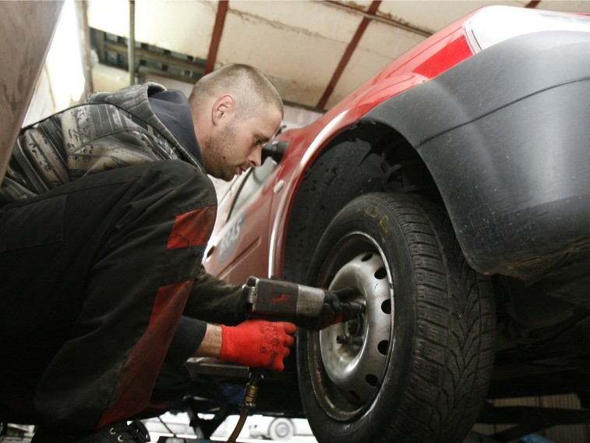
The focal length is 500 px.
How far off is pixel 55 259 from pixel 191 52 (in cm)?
393

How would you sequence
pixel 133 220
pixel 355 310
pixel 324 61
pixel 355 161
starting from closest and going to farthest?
pixel 133 220 → pixel 355 310 → pixel 355 161 → pixel 324 61

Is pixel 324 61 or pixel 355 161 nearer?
pixel 355 161

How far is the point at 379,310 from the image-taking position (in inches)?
43.7

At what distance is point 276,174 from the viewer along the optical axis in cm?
189

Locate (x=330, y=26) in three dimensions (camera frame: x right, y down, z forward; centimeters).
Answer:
(30, -165, 421)

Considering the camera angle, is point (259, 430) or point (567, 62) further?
point (259, 430)

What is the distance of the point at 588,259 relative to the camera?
0.81 meters

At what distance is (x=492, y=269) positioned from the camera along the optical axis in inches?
34.0

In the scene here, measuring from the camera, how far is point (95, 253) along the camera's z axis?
0.96 metres

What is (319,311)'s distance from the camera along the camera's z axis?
1221 millimetres

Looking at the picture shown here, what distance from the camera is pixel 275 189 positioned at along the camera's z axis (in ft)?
5.86

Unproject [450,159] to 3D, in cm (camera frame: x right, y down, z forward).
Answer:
(29, -12, 93)

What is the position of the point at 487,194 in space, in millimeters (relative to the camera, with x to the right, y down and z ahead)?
(332, -46, 850)

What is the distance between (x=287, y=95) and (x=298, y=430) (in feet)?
10.3

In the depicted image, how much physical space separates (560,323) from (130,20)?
161 inches

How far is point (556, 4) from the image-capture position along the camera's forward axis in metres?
3.98

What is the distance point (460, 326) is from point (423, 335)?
80 millimetres

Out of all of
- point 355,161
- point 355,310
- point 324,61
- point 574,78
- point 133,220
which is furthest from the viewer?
point 324,61

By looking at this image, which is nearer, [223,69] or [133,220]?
[133,220]

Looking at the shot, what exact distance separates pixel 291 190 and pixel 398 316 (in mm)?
693

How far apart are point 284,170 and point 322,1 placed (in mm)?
2674

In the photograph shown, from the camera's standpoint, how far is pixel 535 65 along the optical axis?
830 millimetres
